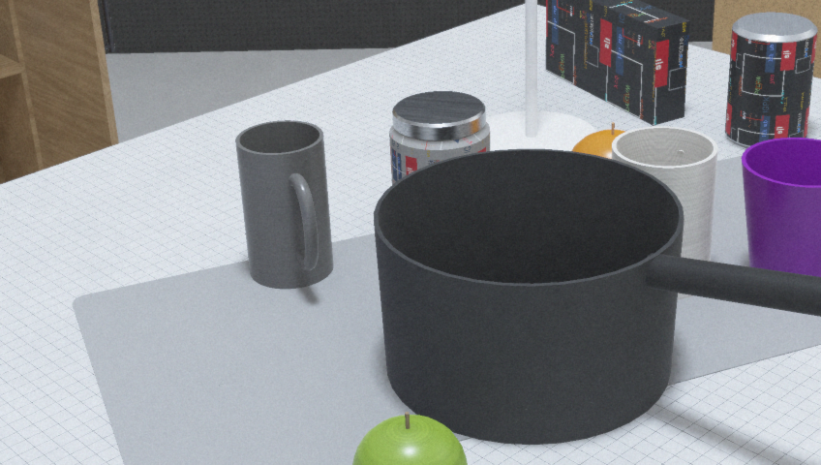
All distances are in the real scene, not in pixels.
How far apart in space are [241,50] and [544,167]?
11.011ft

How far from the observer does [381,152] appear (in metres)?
1.247

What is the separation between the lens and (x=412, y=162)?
106.2cm

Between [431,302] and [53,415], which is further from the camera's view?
[53,415]

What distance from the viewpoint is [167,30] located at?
419.1cm

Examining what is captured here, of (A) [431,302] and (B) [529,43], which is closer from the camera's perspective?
(A) [431,302]

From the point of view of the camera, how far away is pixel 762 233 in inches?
37.94

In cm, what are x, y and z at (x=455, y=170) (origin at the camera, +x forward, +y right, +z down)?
(94.6, 3.2, -4.4)

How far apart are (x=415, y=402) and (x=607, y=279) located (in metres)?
0.159

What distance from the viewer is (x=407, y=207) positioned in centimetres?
92.4

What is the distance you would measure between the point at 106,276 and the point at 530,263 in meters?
0.335

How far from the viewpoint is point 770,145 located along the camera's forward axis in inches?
39.20

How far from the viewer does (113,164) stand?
1.249m

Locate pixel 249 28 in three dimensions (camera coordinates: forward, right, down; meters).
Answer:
(4.173, -0.505, -0.638)

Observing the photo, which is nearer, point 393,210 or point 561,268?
point 393,210

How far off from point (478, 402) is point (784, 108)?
515 mm

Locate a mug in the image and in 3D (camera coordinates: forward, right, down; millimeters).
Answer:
(285, 203), at (987, -93, -21)

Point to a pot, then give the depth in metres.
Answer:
[543,331], 0.791 metres

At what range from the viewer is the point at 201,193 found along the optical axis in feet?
3.883
